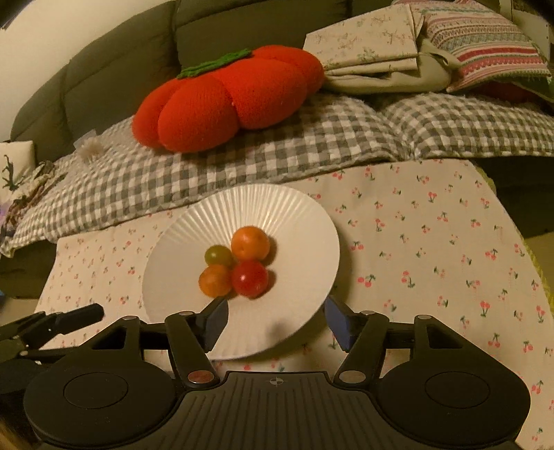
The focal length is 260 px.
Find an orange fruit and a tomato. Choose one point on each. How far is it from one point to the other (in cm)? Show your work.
Orange fruit: pixel (249, 242), depth ≈ 26.3 cm
Tomato: pixel (249, 275), depth ≈ 24.4 cm
Gap across the image ≈ 3.1 cm
Depth gap = 26.3 − 24.4 = 1.9 cm
Distance = √(gap across the image² + depth gap²) = √(3.1² + 1.9²) = 3.6 cm
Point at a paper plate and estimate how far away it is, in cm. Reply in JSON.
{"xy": [304, 264], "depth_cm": 25.0}
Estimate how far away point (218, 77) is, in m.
0.331
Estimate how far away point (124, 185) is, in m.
0.398
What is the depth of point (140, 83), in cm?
68.9
